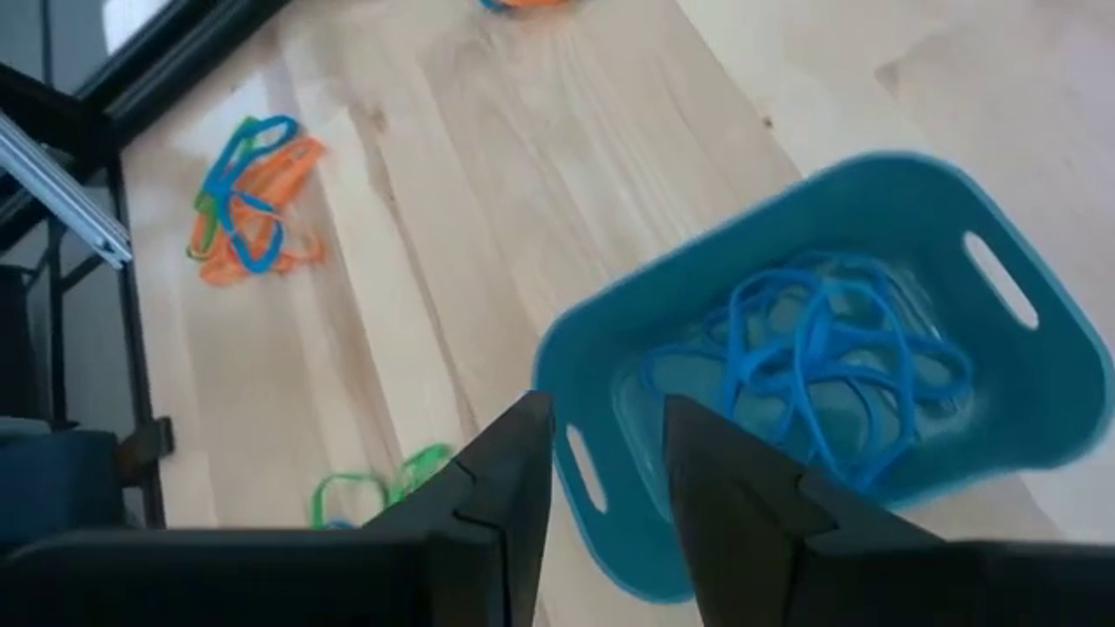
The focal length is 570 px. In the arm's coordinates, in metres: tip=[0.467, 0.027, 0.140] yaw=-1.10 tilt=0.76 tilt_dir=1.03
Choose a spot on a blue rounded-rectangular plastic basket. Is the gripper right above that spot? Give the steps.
Blue rounded-rectangular plastic basket: pixel (906, 192)
Going straight down, the gripper lands at: (740, 442)
Error right in the picture ≈ 0.067 m
Error up in the picture ≈ 0.076 m
Picture right, in the arm's axes = (cos(yaw), sin(yaw)) = (cos(-1.10), sin(-1.10)) = (0.454, -0.891)
Picture up, in the arm's axes = (-sin(yaw), cos(yaw)) = (0.891, 0.454)
Move = error right × picture right + error up × picture up = 0.067 × (0.454, -0.891) + 0.076 × (0.891, 0.454) = (0.098, -0.025) m
New position = tip + move = (0.467, 0.027) + (0.098, -0.025) = (0.565, 0.002) m
Distance to move = √(0.098² + (-0.025)²) = 0.101 m
Lined up (within 0.02 m)? 0.101 ≥ 0.02, so no
